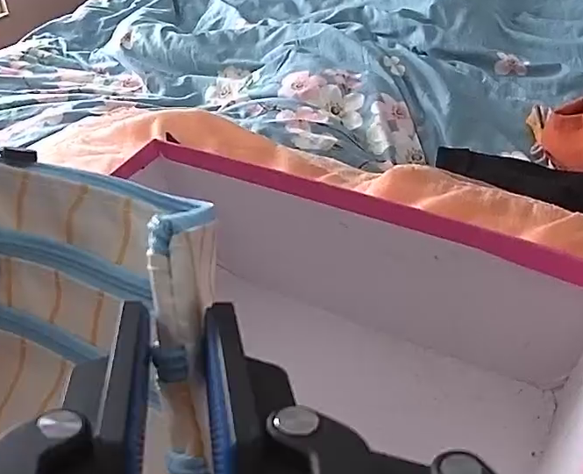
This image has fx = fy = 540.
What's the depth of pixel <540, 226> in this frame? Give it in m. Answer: Maybe 0.401 m.
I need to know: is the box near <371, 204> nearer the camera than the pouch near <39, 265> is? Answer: No
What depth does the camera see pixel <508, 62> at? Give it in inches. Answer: Roughly 34.8 in.
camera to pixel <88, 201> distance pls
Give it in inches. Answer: Estimated at 6.8 in.
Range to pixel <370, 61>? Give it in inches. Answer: The camera is 32.7 in from pixel <370, 61>.
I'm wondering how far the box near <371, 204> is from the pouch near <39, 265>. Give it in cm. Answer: About 16.9 cm, straight-line.
